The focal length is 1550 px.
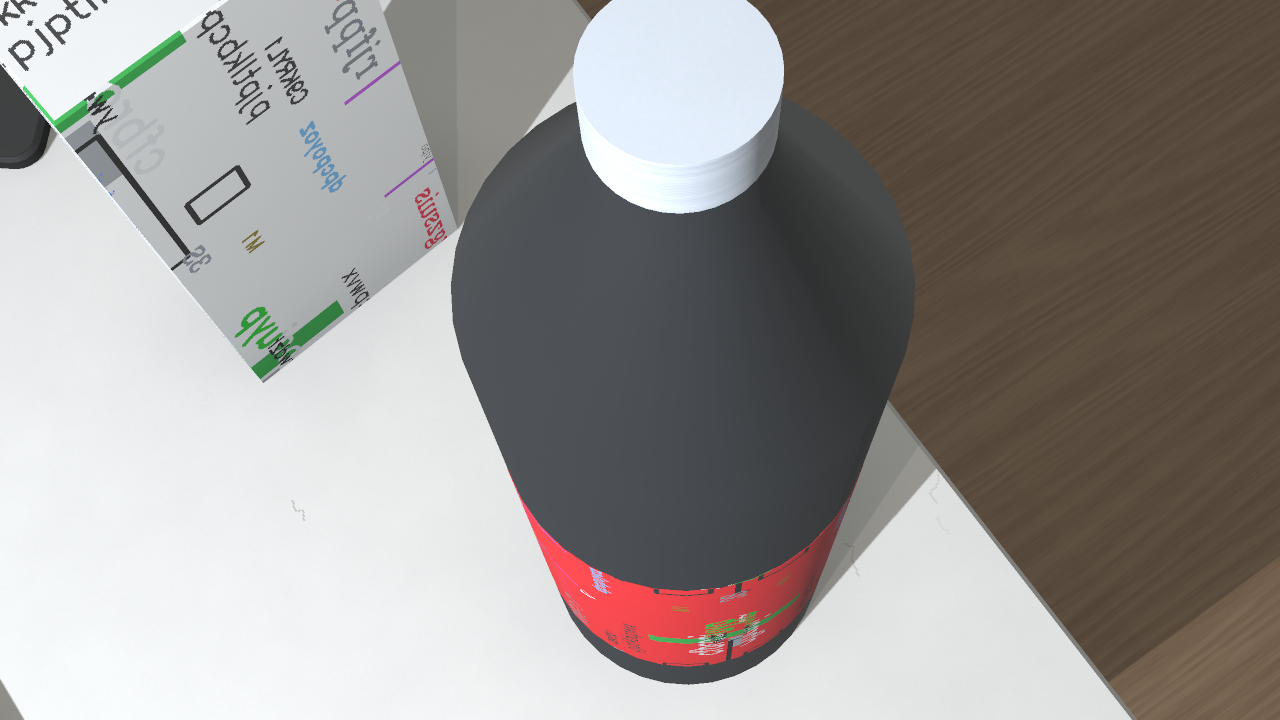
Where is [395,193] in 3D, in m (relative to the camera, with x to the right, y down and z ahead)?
(-0.079, -0.054, 0.502)

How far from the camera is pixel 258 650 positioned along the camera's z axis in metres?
0.51

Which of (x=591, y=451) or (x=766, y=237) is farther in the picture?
(x=591, y=451)

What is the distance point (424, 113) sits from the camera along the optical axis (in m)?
0.57

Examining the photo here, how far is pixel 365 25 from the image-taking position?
419mm

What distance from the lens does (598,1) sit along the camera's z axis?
1397 millimetres

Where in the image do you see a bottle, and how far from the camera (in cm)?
[683,335], 25.2 cm

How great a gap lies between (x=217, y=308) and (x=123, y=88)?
119mm

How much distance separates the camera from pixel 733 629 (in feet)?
1.35

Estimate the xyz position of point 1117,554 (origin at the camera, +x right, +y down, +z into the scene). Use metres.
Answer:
(0.373, 0.152, 1.214)

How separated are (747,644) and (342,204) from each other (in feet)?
0.60

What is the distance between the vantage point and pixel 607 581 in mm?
363

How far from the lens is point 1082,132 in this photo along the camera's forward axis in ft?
4.39

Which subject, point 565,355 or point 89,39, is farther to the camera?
point 89,39

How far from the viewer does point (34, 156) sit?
565mm

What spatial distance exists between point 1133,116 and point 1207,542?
0.38 metres

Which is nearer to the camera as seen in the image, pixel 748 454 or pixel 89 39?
pixel 748 454

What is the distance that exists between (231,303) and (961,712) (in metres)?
0.26
